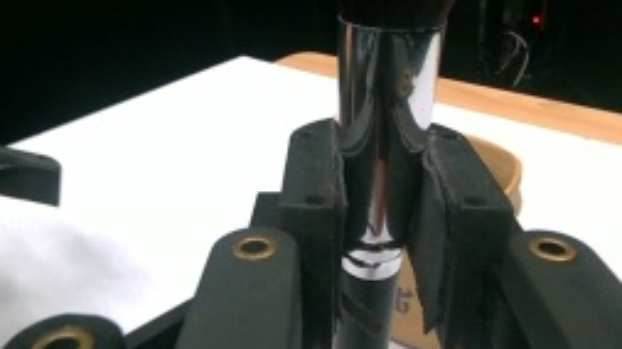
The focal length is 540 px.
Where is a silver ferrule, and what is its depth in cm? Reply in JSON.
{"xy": [387, 57], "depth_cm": 8.3}
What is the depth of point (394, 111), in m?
0.087
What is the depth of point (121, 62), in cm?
120.5
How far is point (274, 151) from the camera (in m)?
0.423
